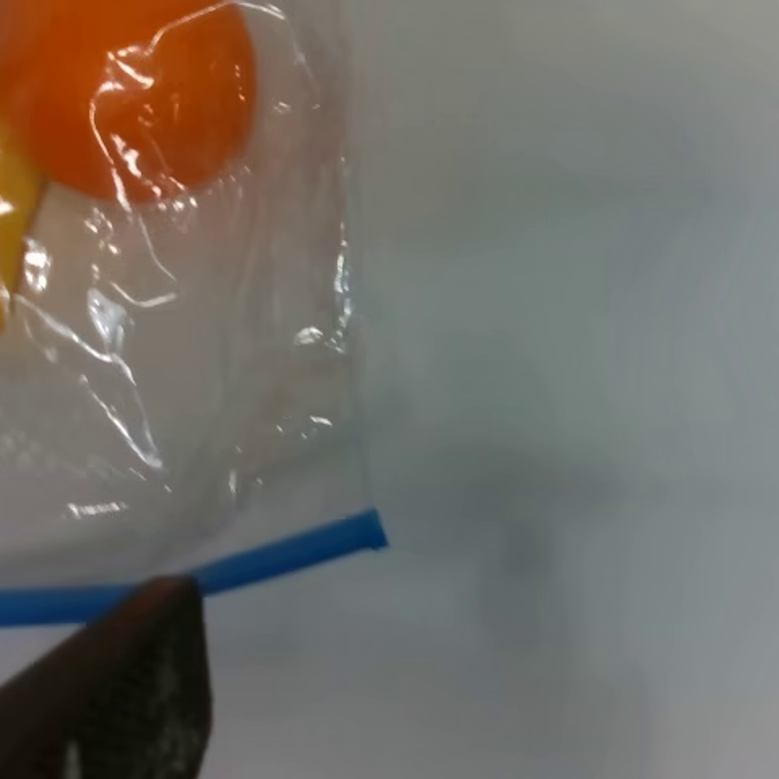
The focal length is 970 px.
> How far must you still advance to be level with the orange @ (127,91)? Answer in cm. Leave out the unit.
20.6
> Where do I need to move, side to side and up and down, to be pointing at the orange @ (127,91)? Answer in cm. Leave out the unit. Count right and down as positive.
[-11.4, -4.6]
